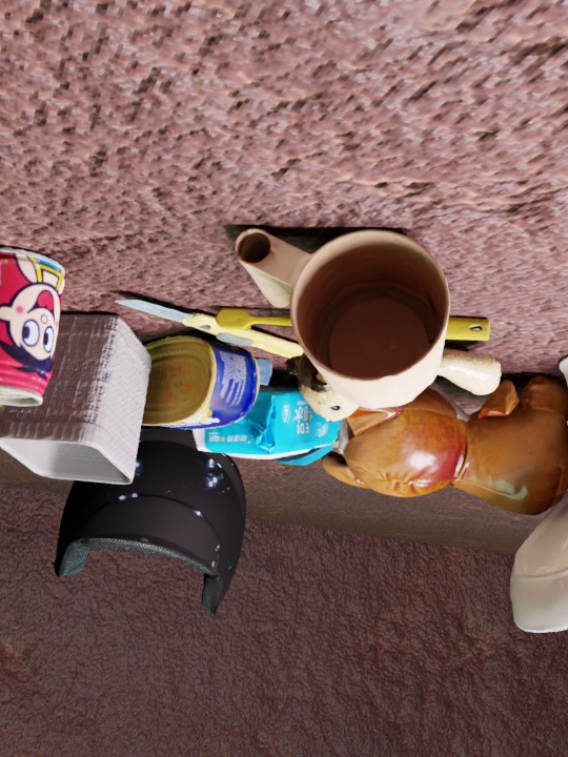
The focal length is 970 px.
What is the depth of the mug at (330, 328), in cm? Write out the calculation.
Edges: (249, 276), (444, 276)
Physical size across the line of sight: about 11.4 cm
Apparent size = 444 - 249 = 195 px
Depth = focal length * physical size / apparent size = 970 * 11.4 / 195 = 56.7 cm
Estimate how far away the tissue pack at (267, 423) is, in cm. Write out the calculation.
Edges: (193, 429), (333, 448)
Physical size across the line of sight: about 13.1 cm
Apparent size = sqrt((333 - 193)^2 + (448 - 429)^2) = 141 px
Depth = focal length * physical size / apparent size = 970 * 13.1 / 141 = 90.1 cm
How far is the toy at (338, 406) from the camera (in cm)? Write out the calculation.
Edges: (298, 389), (500, 381)
Physical size across the line of sight: about 14.7 cm
Apparent size = sqrt((500 - 298)^2 + (389 - 381)^2) = 202 px
Depth = focal length * physical size / apparent size = 970 * 14.7 / 202 = 70.6 cm
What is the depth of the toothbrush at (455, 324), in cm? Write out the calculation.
Edges: (217, 319), (490, 329)
Physical size across the line of sight: about 19.2 cm
Apparent size = sqrt((490 - 217)^2 + (329 - 319)^2) = 273 px
Depth = focal length * physical size / apparent size = 970 * 19.2 / 273 = 68.2 cm
